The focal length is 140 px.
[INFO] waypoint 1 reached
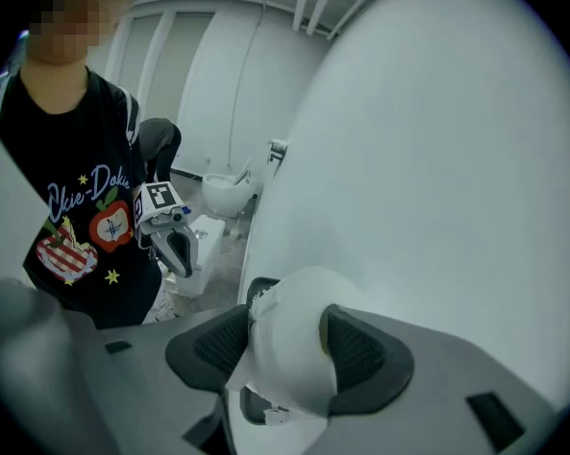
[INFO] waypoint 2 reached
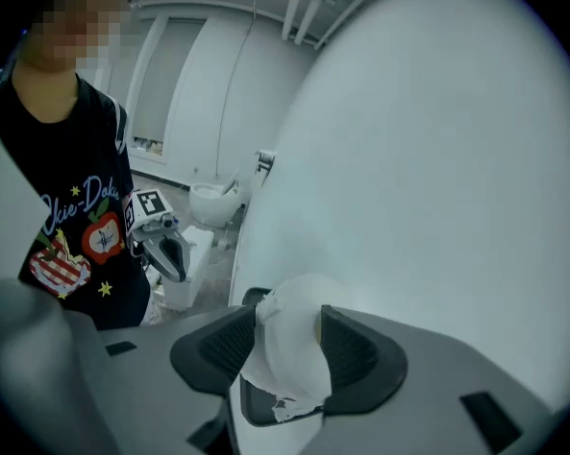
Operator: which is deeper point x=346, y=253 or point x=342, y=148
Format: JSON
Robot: {"answer": "point x=342, y=148"}
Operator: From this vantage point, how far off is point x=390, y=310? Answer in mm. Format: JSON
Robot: {"answer_mm": 88}
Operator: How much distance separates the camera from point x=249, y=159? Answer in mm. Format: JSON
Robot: {"answer_mm": 1673}
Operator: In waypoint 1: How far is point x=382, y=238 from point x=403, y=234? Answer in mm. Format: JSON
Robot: {"answer_mm": 21}
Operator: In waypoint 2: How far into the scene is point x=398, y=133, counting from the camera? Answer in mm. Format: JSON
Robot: {"answer_mm": 123}
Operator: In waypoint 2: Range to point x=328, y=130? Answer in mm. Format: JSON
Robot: {"answer_mm": 313}
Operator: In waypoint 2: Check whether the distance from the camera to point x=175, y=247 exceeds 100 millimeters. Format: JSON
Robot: {"answer": true}
